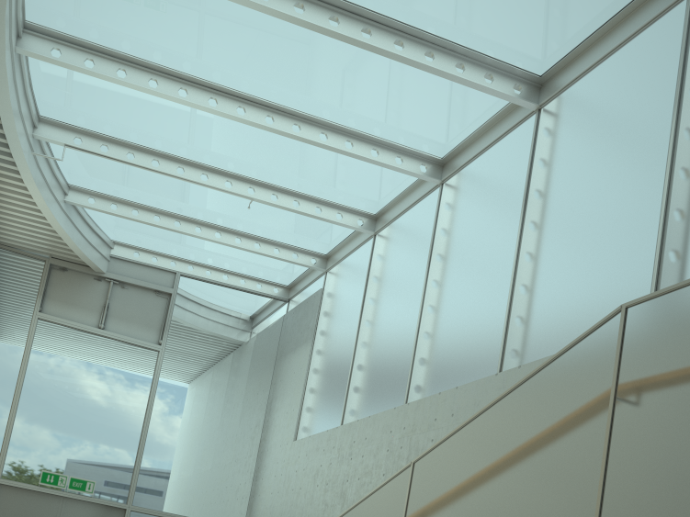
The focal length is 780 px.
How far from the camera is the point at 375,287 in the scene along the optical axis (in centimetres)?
1021

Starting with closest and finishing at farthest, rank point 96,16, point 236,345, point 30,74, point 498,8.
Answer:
point 498,8 → point 96,16 → point 30,74 → point 236,345

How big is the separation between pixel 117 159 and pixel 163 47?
2098 millimetres

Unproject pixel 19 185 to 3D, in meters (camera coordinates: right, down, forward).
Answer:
(-4.05, -0.89, 10.14)

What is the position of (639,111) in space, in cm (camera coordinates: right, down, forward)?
(215, -101, 643)

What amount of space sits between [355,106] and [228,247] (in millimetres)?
4530

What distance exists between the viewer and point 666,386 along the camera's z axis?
9.29ft

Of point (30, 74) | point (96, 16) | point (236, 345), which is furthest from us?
point (236, 345)

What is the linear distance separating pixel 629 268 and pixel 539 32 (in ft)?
7.93

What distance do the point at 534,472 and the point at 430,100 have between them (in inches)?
219

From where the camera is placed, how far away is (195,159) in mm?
9962

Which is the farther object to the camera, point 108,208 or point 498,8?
point 108,208

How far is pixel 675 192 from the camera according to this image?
569 cm

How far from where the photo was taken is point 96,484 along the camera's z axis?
11473 millimetres

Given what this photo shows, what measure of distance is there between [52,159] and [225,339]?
15.1 feet

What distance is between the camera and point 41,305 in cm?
1210

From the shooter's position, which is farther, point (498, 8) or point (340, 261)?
point (340, 261)

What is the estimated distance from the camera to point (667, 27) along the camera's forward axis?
6.50m

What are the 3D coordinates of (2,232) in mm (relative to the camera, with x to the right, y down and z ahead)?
(-5030, -390, 11761)

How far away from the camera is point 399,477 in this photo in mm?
4435

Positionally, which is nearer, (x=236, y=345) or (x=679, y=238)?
(x=679, y=238)

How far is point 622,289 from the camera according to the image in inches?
228

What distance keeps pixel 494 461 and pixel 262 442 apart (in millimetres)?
9482
